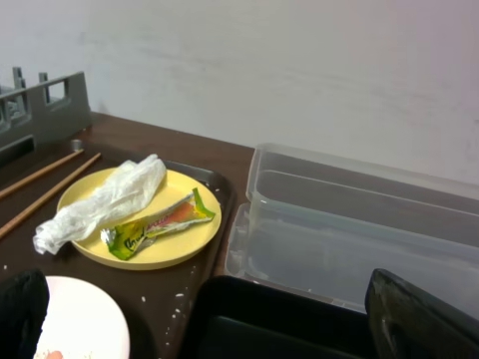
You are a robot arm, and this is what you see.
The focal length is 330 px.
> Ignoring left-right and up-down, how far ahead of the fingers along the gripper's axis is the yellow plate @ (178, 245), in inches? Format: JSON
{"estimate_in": 8.6}
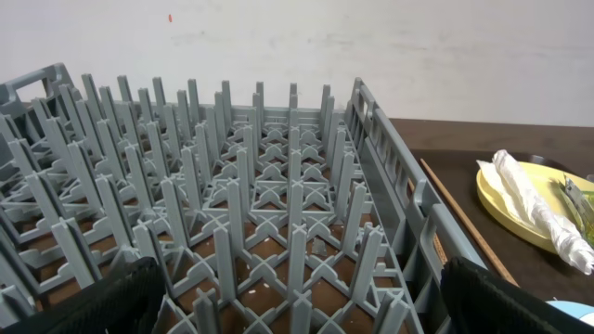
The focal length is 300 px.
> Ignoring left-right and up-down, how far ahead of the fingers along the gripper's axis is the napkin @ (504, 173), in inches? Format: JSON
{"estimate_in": 11.2}
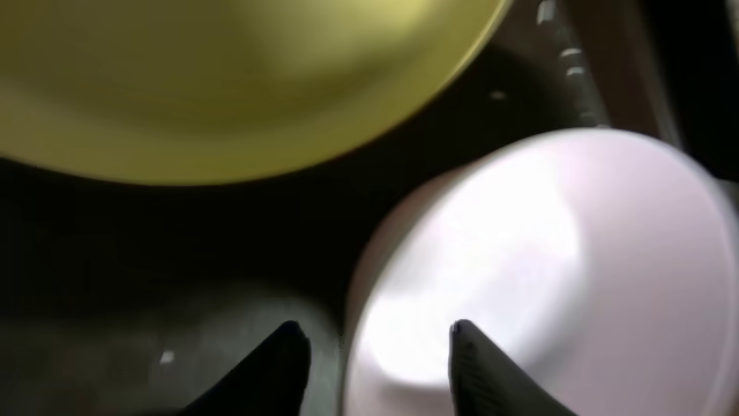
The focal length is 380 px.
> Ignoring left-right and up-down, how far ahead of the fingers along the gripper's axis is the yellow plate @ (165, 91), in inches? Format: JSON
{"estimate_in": 1.2}
